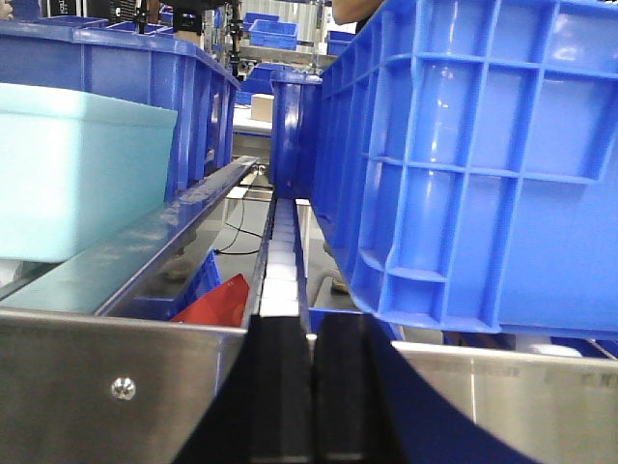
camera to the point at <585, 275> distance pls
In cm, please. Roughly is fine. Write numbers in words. twenty-five centimetres
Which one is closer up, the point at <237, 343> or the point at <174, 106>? the point at <237, 343>
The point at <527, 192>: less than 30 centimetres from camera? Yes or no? yes
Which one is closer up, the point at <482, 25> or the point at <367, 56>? the point at <482, 25>
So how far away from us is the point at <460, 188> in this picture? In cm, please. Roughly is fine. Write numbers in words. twenty-three centimetres
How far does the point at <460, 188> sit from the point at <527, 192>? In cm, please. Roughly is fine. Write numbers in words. three centimetres
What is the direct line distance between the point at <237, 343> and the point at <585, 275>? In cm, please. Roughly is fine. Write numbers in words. eighteen centimetres
